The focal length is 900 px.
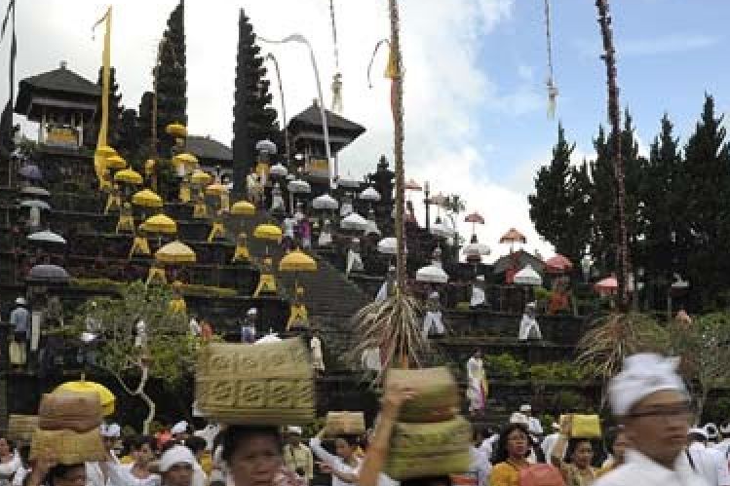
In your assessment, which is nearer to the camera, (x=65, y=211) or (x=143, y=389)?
(x=143, y=389)

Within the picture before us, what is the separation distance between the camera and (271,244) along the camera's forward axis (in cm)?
3201

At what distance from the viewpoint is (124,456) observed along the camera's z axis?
33.5 feet

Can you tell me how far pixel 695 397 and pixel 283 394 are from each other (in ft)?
62.8

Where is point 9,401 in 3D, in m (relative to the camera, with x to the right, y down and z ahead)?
(-6.97, 3.11, 17.58)

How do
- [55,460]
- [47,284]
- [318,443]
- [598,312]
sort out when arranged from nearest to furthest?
[55,460] < [318,443] < [47,284] < [598,312]

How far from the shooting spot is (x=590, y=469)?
7.33 metres

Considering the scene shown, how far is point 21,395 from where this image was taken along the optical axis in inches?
698

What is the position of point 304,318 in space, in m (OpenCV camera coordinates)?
(-1.58, 1.99, 23.61)

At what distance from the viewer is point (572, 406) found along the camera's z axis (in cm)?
2114

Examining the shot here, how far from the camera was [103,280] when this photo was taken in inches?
958

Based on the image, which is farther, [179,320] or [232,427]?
[179,320]

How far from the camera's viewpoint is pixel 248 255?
27.7 meters

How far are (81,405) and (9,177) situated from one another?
30.0m

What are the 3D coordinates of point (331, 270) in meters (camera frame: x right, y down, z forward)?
(-1.10, 0.91, 30.04)

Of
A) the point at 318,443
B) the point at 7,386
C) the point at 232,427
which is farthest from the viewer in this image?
the point at 7,386

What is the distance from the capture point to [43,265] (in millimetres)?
21733

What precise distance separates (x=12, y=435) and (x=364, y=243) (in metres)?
25.8

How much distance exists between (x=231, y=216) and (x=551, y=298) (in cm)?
1300

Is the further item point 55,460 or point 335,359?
point 335,359

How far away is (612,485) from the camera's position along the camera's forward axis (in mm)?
2924

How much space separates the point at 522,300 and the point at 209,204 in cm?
1365

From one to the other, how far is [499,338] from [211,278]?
863 cm
